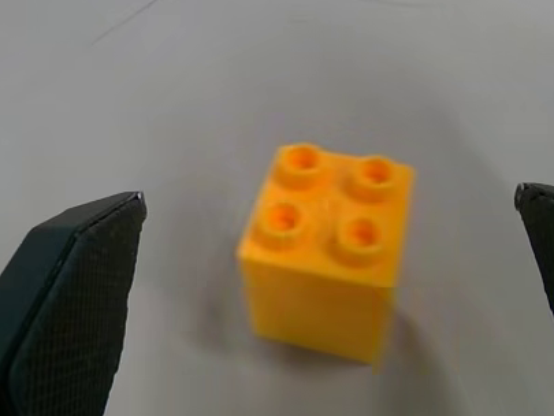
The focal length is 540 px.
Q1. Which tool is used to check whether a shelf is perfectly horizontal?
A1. A spirit level

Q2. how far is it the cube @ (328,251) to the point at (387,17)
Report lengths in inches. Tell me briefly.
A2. Somewhere around 5.5 in.

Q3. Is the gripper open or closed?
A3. The gripper is open.

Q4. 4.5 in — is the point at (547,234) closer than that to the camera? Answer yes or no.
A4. Yes

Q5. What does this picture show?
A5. A yellow-orange toy brick with four round studs sits on a pale grey surface between two dark gripper fingers.

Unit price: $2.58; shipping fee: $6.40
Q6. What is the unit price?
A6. $2.58

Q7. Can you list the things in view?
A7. A yellow-orange toy brick, two dark gripper fingers, a pale grey surface

